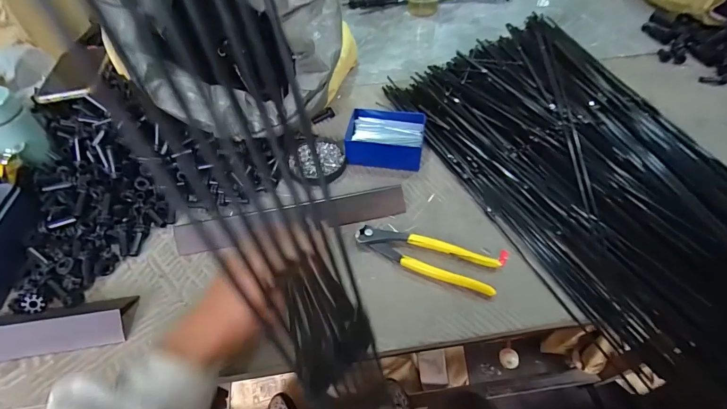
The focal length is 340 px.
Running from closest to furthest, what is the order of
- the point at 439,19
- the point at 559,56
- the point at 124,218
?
the point at 124,218, the point at 559,56, the point at 439,19

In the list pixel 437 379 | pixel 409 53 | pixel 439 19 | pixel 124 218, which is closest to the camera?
pixel 124 218

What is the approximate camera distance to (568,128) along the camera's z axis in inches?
17.75

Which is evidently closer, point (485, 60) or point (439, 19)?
point (485, 60)

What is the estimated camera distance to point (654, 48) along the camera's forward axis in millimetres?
718

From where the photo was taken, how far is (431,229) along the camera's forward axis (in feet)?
1.413

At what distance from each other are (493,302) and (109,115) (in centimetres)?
55.5

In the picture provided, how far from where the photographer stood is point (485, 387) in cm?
90.3

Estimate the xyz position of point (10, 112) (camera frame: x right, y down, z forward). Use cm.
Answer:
(-47.5, -12.4, 45.9)

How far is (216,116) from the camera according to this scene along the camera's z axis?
0.469 metres

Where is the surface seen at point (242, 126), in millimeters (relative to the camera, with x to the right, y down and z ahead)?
(-170, -109, 481)

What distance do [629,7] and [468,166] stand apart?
2.535ft

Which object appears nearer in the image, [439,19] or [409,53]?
[409,53]

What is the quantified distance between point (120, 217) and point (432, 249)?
15.26 inches

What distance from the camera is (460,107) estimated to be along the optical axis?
0.533 metres

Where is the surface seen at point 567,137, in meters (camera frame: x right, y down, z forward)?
(0.267, -0.087, 0.447)

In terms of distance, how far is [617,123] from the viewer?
0.451 m

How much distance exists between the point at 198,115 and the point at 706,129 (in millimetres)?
824

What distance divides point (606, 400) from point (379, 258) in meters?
0.926

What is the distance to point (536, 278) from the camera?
382 millimetres

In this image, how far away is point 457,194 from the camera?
464 millimetres

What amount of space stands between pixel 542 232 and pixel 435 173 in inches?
6.25

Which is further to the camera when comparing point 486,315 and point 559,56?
point 559,56
